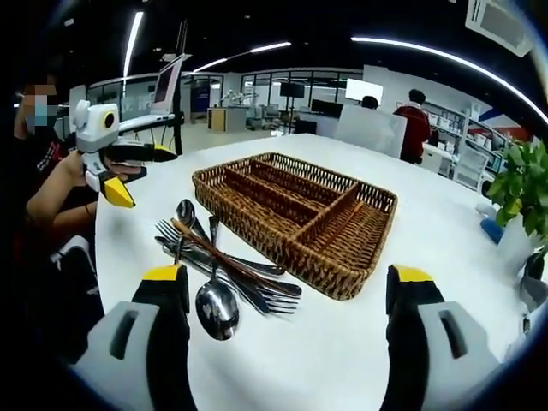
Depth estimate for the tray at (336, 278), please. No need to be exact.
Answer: about 174 mm
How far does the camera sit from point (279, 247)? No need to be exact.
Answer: about 216 mm
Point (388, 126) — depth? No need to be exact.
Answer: about 933 mm
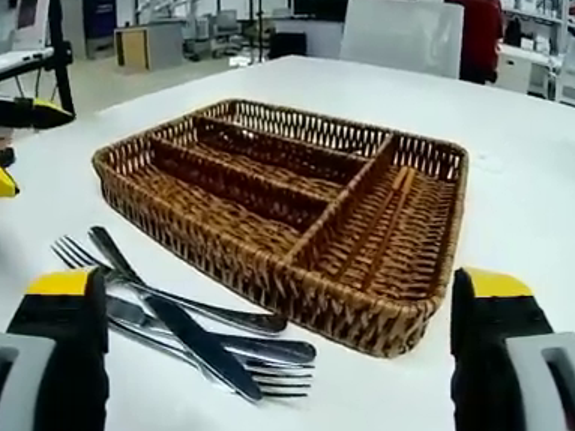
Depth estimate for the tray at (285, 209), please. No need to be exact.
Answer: about 281 mm
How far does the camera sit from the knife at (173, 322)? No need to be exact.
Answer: about 202 mm
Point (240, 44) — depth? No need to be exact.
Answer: about 4258 mm
